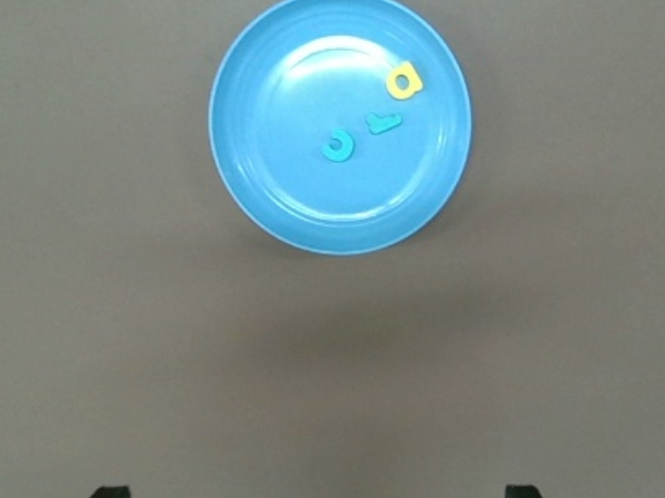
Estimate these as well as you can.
How far away from the viewer does the point at (255, 241) sit (centimetres)? Answer in a sentence.
Looking through the camera, the point at (255, 241) is about 52.7 cm away.
Can you tell how far the point at (124, 482) is from the camera (centimetres)? Answer in a sentence.
The point at (124, 482) appears at a camera distance of 59.7 cm.
How do the point at (167, 419) and the point at (201, 64) compare, which is closer to the camera? Answer in a sentence.
In the comparison between the point at (167, 419) and the point at (201, 64), the closer to the camera is the point at (201, 64).
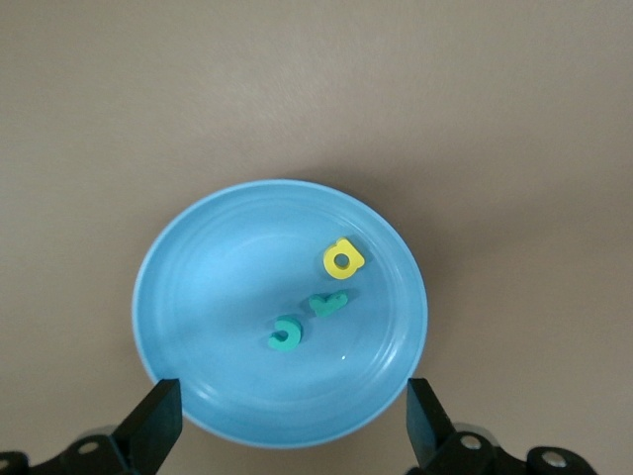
How far away from the viewer does the point at (595, 208) sit (centimetres)? Answer in a sentence.
Looking through the camera, the point at (595, 208) is about 27.0 cm away.
Can you tell how far the point at (151, 448) is from the camera (centimetres)? Answer in a sentence.
The point at (151, 448) appears at a camera distance of 12.3 cm.
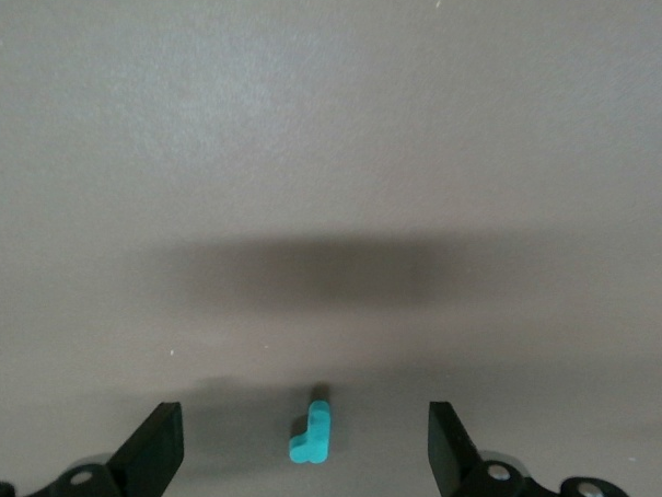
How far away from the viewer does the point at (265, 287) sit (centimetres)? Answer in a sentence.
Looking through the camera, the point at (265, 287) is about 17.4 cm away.
Can you tell how far the point at (396, 319) is from the camera (centimetres)? Answer in a sentence.
The point at (396, 319) appears at a camera distance of 18.0 cm.
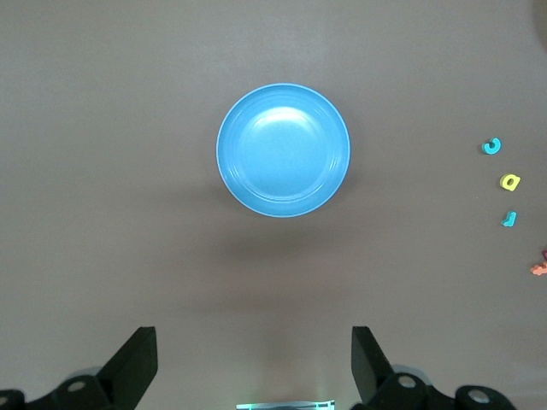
How far away from the viewer does the point at (204, 196) sit (centimetres)? Answer in a sentence.
Looking through the camera, the point at (204, 196) is about 52.9 cm away.
Can you tell how far the point at (498, 327) is from the camera (centimetres)? Answer in a sentence.
The point at (498, 327) appears at a camera distance of 60.6 cm.
